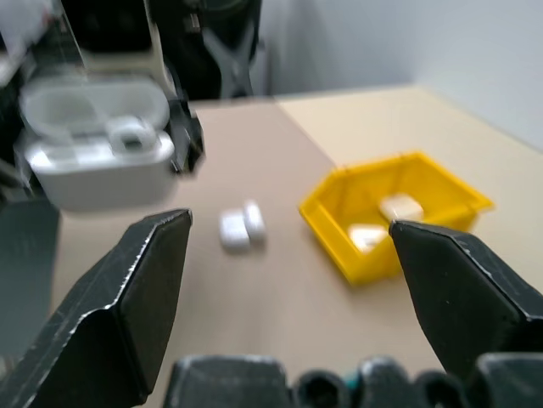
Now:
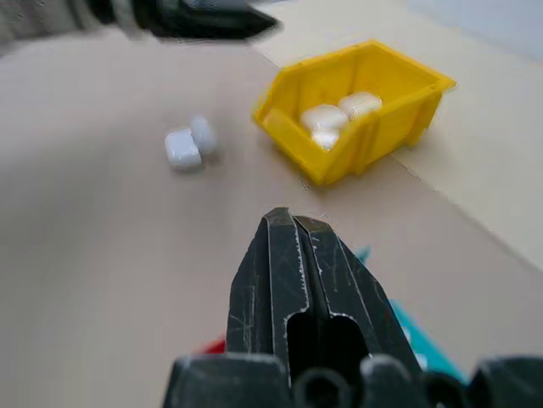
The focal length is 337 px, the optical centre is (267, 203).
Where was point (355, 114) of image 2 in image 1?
[394, 217]
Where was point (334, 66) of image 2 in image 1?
[378, 174]
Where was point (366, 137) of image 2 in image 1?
hidden
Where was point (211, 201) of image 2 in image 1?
[252, 284]
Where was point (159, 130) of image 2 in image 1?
[216, 209]
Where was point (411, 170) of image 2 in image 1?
hidden
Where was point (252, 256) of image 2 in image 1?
on the gripper
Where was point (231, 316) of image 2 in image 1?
on the gripper
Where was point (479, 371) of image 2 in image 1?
on the gripper
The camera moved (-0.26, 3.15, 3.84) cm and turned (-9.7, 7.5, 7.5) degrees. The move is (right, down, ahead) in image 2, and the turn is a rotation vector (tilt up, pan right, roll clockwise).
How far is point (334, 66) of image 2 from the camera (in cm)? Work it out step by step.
Same point in image 1: (378, 174)
Lens distortion: small
With the camera's turn undone = (378, 174) rotated by (9.7, -7.5, -7.5) degrees = (325, 106)
Shift in y = 106 − 66 = 40 px
Pixels from centre = 106 − 203 = -97 px
Depth = (focal length × move down − pixels from centre × move ahead) / shift = (337 × 3.15 − (-97) × 3.84) / 40 = (1061.55 − (-372.48)) / 40 = 1434.03 / 40 = 35.9 cm
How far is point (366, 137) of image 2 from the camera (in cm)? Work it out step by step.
Same point in image 1: hidden, so can't triangulate
Depth ≈ 29.1 cm
